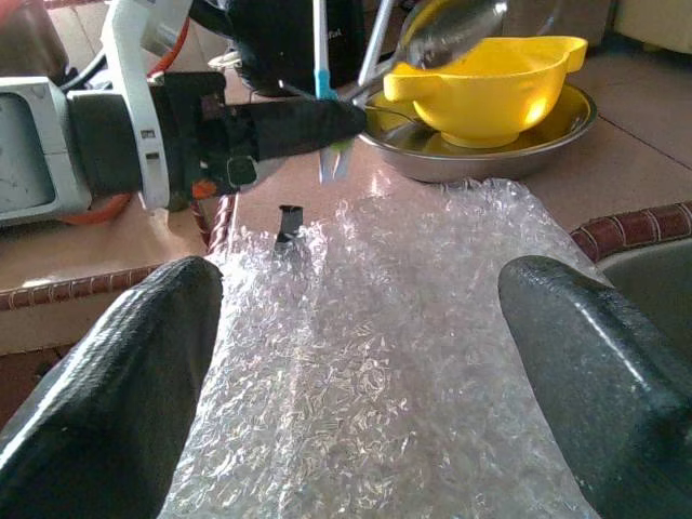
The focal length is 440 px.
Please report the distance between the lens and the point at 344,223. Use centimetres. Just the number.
21.1

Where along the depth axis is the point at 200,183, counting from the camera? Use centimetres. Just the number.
19.5

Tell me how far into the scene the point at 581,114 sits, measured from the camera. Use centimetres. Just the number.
28.7

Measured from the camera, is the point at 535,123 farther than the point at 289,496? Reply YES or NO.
YES

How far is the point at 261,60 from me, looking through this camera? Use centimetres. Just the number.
46.6

